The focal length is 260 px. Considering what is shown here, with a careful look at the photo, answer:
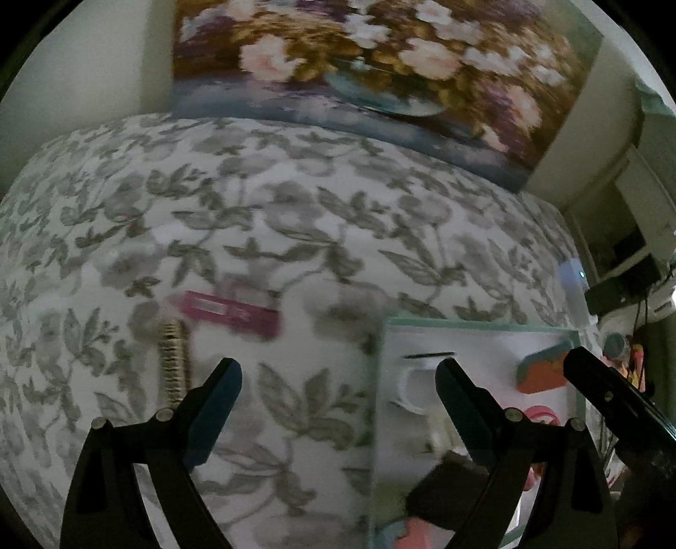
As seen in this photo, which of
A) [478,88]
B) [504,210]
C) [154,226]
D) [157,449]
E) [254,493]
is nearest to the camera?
[157,449]

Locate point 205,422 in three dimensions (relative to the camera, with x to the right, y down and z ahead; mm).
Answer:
(-46, 46, 74)

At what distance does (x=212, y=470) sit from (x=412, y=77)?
0.46 metres

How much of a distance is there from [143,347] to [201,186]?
0.17 m

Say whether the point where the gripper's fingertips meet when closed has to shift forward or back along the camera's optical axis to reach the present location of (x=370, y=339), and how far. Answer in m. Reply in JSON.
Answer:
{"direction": "forward", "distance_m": 0.076}

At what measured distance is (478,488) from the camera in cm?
12.2

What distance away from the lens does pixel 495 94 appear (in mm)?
231

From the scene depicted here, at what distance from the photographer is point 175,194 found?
0.738 ft

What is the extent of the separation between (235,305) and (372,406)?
0.425 feet

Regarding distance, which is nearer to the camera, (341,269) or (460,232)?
(341,269)

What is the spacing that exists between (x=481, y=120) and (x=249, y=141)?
1.061ft

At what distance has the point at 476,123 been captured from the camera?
278mm

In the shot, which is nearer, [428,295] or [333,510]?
[333,510]

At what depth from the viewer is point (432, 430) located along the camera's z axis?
0.17m

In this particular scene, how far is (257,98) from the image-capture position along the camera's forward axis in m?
0.27

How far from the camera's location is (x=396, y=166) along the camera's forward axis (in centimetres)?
30.5

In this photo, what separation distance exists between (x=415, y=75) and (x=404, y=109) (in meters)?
0.06

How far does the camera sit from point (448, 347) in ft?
0.70

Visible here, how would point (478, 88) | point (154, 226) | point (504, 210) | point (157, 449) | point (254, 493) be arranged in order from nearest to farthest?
point (157, 449), point (254, 493), point (154, 226), point (478, 88), point (504, 210)

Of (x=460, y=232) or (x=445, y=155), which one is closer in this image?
(x=460, y=232)

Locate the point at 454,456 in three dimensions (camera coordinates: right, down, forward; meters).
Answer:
(0.081, 0.115, 0.140)

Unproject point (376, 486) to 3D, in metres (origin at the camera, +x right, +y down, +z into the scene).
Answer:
(0.030, 0.149, 0.155)

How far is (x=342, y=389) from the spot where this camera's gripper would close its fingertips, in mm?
69

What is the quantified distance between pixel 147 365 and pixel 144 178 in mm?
220

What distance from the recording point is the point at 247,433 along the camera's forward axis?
6.25 inches

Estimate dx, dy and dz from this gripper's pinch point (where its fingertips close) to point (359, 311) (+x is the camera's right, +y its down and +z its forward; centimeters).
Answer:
(1.9, -1.8, 8.3)

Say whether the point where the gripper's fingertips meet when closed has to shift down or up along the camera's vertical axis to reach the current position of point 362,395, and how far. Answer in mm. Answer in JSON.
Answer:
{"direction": "down", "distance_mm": 46}
